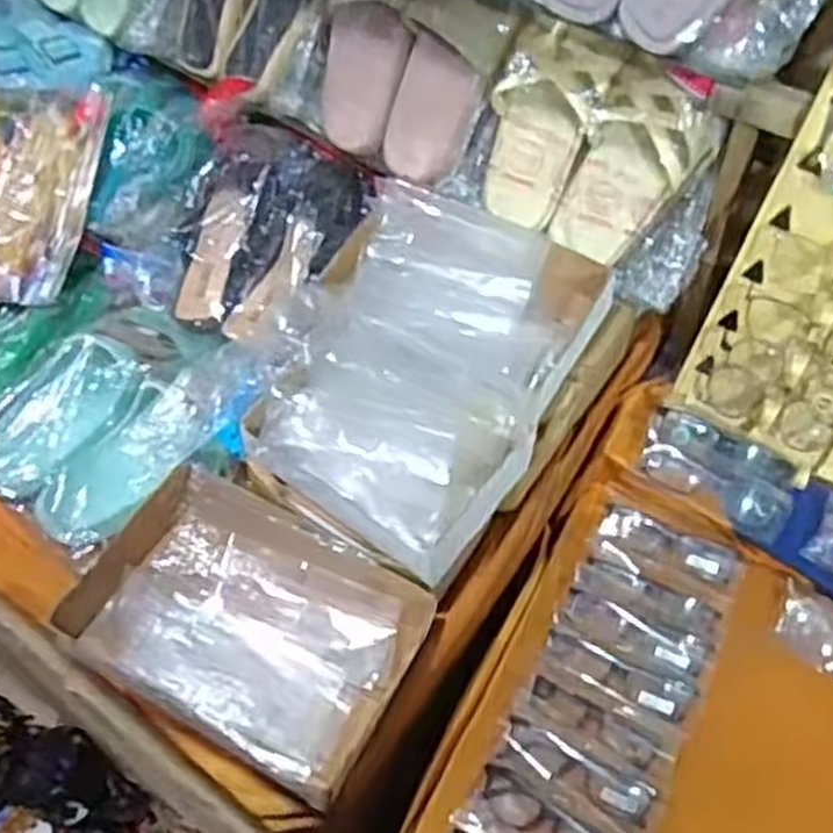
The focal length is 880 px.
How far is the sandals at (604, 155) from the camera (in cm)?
81.4
